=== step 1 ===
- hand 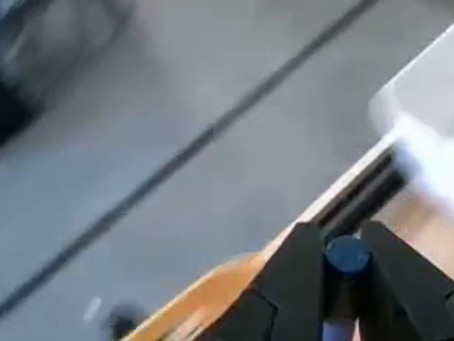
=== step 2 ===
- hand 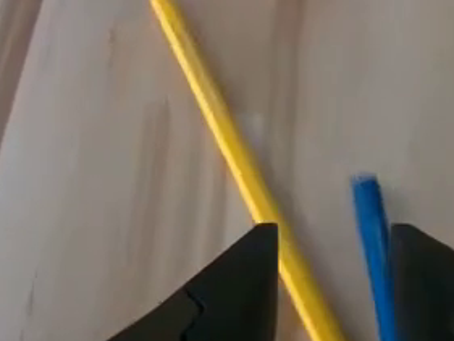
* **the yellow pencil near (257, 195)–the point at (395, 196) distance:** 1.6 inches
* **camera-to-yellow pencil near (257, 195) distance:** 6.2 inches
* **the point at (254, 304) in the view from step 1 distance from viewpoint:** 2.8 inches
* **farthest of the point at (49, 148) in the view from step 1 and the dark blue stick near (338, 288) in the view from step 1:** The point at (49, 148) in the view from step 1
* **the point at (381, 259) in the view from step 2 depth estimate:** 5.6 inches
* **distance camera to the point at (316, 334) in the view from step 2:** 5.6 inches
